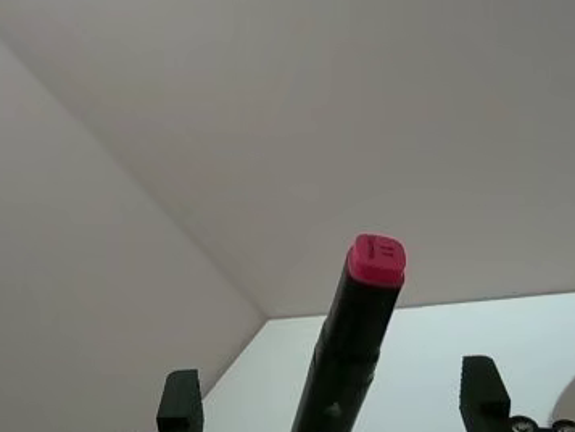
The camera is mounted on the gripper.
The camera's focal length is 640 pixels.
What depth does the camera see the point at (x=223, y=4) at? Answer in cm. 52.4
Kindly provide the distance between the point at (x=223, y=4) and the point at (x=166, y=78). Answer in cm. 16.0
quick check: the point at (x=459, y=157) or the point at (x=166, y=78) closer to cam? point at (x=459, y=157)
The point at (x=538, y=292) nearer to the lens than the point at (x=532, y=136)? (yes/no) No.
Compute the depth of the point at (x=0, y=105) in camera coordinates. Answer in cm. 81.4
